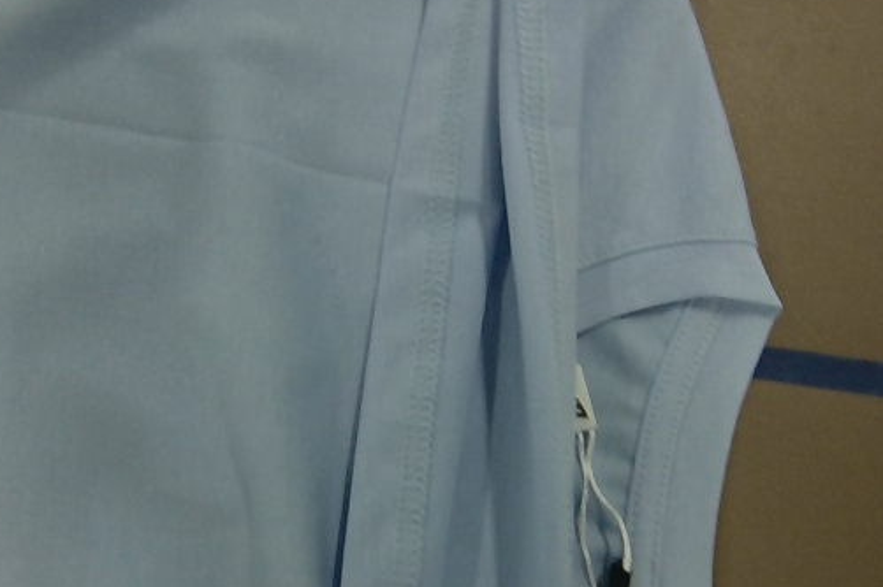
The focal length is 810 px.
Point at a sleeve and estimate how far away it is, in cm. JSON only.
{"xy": [676, 297], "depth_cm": 23.4}
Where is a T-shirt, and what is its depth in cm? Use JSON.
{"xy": [270, 195], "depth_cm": 23.9}
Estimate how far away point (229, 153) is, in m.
0.24
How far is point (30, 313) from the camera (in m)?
0.23
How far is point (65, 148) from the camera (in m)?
0.24
